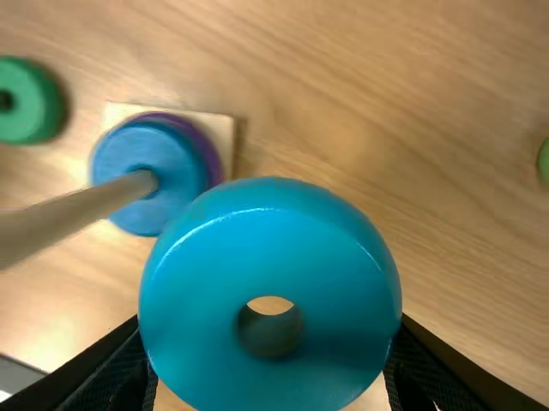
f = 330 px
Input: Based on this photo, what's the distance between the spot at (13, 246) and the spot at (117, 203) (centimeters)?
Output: That's roughly 5.5 centimeters.
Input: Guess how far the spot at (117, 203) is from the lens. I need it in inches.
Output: Close to 5.7 inches.
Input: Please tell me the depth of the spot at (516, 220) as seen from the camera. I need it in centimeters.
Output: Estimated at 24.6 centimeters.
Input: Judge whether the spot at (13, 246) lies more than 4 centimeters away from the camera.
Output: yes
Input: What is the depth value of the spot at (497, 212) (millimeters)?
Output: I'd say 245 millimeters.
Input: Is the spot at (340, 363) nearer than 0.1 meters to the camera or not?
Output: yes
